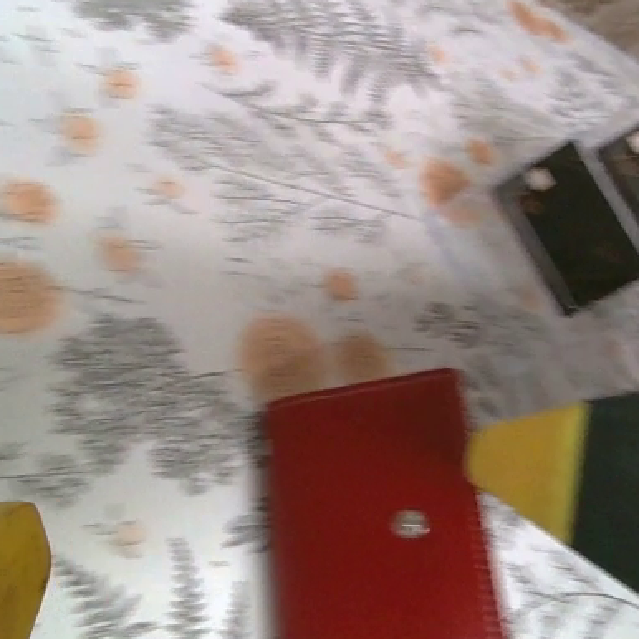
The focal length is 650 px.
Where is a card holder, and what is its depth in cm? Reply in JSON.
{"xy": [383, 538], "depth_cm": 21.3}
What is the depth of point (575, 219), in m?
0.349
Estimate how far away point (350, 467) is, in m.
0.226
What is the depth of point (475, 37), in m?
0.497
